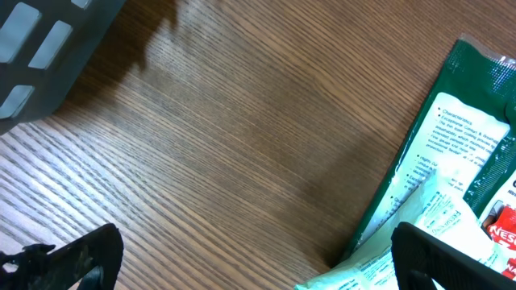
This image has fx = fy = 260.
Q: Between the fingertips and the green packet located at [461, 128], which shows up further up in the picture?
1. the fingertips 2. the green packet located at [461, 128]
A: 2
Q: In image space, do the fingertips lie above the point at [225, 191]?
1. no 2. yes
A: 1
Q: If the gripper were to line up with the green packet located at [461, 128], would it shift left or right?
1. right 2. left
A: 1
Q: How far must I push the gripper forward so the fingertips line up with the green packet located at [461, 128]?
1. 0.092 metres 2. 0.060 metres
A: 1
